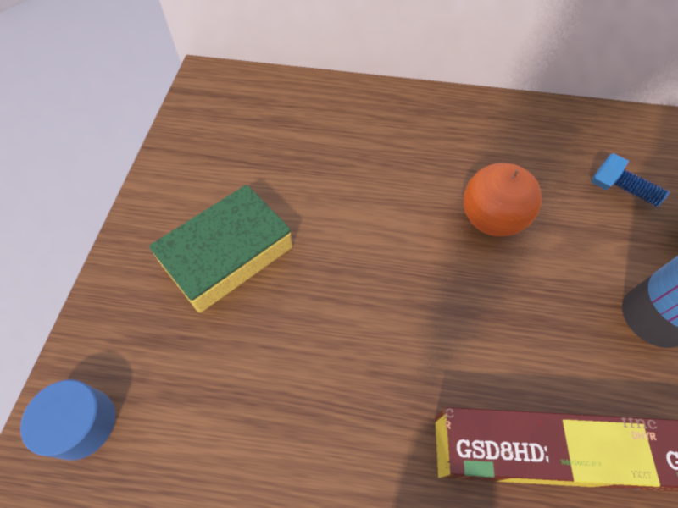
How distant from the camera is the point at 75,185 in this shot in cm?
155.8

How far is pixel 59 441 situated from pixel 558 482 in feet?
1.166

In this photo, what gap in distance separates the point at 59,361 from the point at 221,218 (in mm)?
184

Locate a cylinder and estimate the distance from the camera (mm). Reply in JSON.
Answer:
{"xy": [68, 421], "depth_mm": 325}

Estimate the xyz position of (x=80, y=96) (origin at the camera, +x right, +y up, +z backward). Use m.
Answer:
(-1.033, 0.627, -1.780)

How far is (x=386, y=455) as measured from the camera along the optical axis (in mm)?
349

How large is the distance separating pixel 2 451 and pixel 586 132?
65.1 centimetres

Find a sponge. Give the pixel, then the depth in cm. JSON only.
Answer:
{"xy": [222, 246], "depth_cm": 40.2}

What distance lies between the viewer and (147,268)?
42.8cm

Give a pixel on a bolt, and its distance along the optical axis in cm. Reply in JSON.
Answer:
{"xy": [627, 180], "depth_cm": 46.3}

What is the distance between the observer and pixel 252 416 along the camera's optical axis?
0.361 meters

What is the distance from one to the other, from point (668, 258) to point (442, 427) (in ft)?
0.974

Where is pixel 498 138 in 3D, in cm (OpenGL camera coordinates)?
(18.5, 13.4, -51.8)

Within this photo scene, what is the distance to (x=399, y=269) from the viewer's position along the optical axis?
431 millimetres

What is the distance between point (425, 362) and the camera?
385 millimetres

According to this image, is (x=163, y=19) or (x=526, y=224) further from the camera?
(x=163, y=19)

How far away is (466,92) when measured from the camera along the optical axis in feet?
1.825

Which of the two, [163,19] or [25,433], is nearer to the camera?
[25,433]

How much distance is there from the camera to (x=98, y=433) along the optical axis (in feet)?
1.103

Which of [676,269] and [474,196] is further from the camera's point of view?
[474,196]
